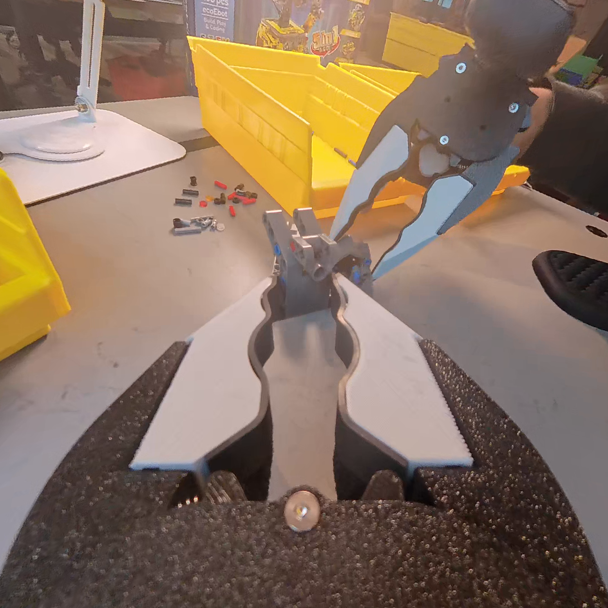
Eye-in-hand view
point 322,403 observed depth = 21 centimetres.
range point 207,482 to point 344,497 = 14 centimetres.
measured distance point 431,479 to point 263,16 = 69 centimetres.
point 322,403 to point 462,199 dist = 18 centimetres.
